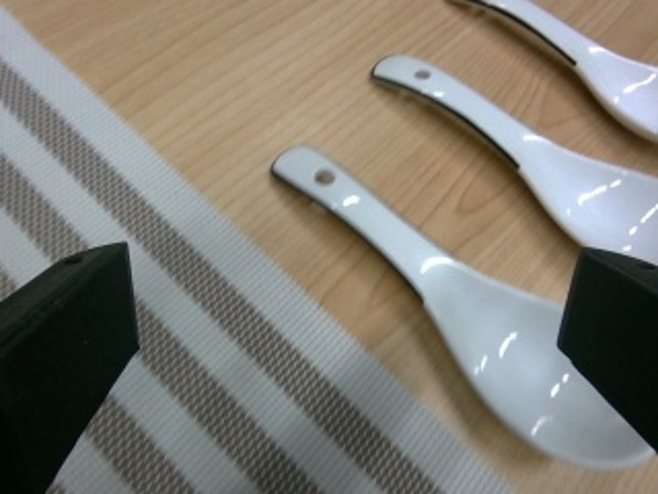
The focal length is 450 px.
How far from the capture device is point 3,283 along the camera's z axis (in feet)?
0.418

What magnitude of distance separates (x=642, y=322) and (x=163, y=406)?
0.112 metres

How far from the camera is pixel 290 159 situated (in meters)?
0.154

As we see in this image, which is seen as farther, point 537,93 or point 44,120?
point 537,93

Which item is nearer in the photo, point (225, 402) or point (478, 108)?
point (225, 402)

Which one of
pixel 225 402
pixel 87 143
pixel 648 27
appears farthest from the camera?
pixel 648 27

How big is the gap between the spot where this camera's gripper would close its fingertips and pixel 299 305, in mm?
31

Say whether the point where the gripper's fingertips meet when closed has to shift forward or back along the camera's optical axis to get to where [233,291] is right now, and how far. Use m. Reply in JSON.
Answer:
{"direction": "forward", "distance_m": 0.024}

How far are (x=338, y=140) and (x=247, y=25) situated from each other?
66 mm

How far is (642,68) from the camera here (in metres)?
0.191

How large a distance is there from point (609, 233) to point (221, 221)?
0.433ft

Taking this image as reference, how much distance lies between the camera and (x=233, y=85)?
17.0 centimetres

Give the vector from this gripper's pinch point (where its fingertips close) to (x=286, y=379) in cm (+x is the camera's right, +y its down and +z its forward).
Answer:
(-1.6, 3.1, 1.6)

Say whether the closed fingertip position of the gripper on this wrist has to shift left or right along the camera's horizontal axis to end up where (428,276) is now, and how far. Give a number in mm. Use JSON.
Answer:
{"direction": "right", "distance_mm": 27}

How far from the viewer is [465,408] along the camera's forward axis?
136mm

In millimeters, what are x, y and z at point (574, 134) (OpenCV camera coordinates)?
(100, -46, 187)

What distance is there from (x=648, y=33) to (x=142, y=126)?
23.6cm

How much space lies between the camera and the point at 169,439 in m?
0.119

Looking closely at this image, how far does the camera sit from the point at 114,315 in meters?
0.077

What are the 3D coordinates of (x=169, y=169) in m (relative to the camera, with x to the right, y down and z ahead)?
(-0.055, -0.027, 0.151)

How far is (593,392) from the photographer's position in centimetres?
13.3

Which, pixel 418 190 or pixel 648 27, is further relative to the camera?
pixel 648 27

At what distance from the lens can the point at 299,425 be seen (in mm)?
126

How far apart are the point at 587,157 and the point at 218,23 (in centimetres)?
15.9

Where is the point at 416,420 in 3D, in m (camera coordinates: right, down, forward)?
(0.025, 0.051, 0.132)

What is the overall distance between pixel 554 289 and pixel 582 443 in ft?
0.168

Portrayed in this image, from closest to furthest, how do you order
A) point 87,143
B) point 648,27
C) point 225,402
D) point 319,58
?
point 225,402 < point 87,143 < point 319,58 < point 648,27
